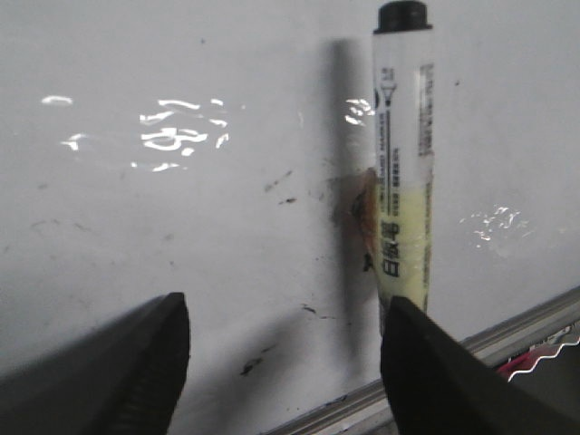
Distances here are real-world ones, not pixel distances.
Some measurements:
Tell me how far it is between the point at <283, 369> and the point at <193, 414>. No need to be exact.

3 centimetres

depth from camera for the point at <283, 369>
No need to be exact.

16 centimetres

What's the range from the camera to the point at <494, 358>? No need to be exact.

22 centimetres

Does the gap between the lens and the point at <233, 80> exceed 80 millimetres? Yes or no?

yes

